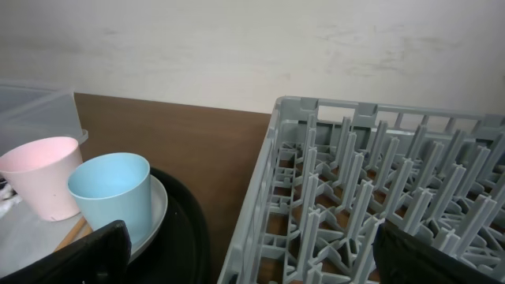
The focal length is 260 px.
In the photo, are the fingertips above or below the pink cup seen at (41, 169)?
In the photo, the fingertips are below the pink cup seen at (41, 169).

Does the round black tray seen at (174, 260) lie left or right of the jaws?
Aligning the TCP with the round black tray seen at (174, 260) requires a shift to the left.

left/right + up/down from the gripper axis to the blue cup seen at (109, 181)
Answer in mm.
The in-plane displacement from the gripper axis to the blue cup seen at (109, 181) amounts to 161 mm left and 90 mm down.

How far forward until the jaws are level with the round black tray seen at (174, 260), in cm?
For the fingertips to be even with the round black tray seen at (174, 260), the arm must advance 12.1 cm.

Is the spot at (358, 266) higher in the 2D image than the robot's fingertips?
No.

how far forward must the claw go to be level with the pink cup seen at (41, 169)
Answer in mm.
The axial distance from the jaws to the pink cup seen at (41, 169) is 154 mm.

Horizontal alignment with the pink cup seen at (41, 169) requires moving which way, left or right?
Aligning the TCP with the pink cup seen at (41, 169) requires a shift to the left.

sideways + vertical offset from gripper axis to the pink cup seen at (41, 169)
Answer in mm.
To line the gripper up with the pink cup seen at (41, 169) in its own frame, it should move 218 mm left and 64 mm down.

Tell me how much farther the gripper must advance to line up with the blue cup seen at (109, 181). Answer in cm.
Projected onto the approach axis, the distance from the fingertips to the blue cup seen at (109, 181) comes to 17.0 cm.

